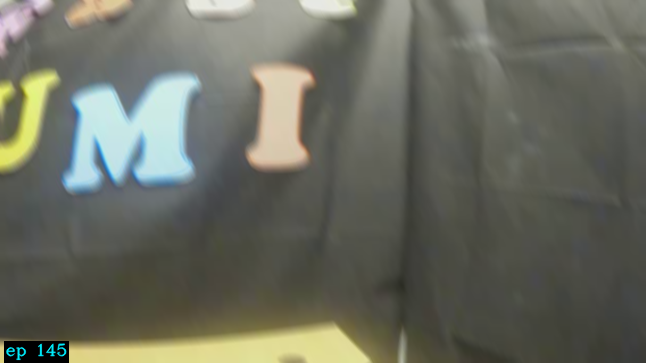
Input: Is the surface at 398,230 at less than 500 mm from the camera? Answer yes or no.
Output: No.
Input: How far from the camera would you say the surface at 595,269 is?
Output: Its depth is about 432 mm.
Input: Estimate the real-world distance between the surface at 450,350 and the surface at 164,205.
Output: Roughly 774 mm.
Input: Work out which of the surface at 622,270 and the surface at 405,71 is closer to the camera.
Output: That would be the surface at 622,270.
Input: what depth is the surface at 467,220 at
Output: The surface at 467,220 sits about 740 mm away.
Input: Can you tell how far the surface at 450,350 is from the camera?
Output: Depth: 677 mm.
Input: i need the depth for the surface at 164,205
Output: Estimated at 646 mm.
